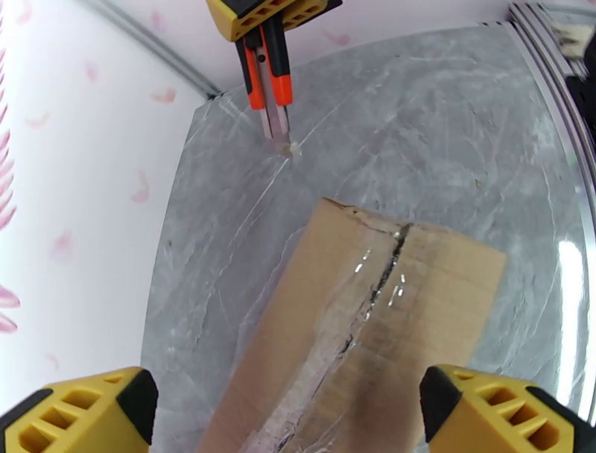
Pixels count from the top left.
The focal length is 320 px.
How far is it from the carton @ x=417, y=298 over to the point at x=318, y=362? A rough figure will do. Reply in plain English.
Looks like 3 inches.

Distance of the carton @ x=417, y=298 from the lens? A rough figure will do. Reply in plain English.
That's 6 inches.

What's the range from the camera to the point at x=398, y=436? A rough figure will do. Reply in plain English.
Maybe 5 inches.

